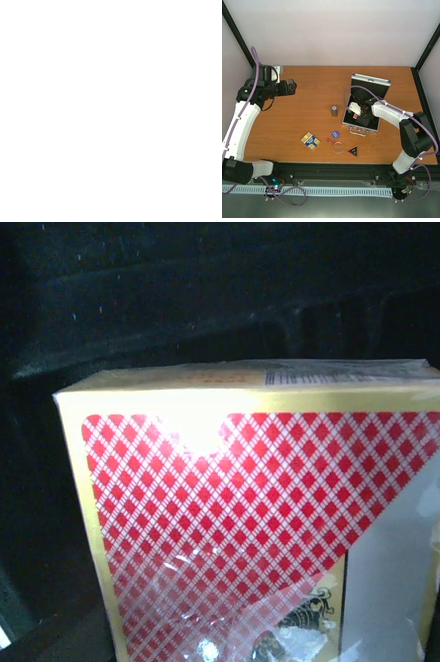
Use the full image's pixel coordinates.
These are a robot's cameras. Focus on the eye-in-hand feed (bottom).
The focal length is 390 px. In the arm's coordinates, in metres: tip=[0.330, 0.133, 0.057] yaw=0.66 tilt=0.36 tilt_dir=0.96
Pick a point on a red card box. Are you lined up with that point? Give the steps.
Red card box: at (272, 539)
Where the gripper would land: (266, 596)
Gap right in the picture ≈ -0.006 m
Gap up in the picture ≈ 0.030 m
Picture right, in the arm's axes = (cos(yaw), sin(yaw)) = (cos(0.66), sin(0.66)) = (0.790, 0.613)
Picture up, in the arm's axes = (-sin(yaw), cos(yaw)) = (-0.613, 0.790)
Move = gap right × picture right + gap up × picture up = -0.006 × (0.790, 0.613) + 0.030 × (-0.613, 0.790) = (-0.023, 0.020) m
New position = tip + move = (0.330, 0.133) + (-0.023, 0.020) = (0.307, 0.153) m
Distance to move = √((-0.023)² + 0.020²) = 0.030 m
Lined up (within 0.02 m)? 0.030 ≥ 0.02, so no
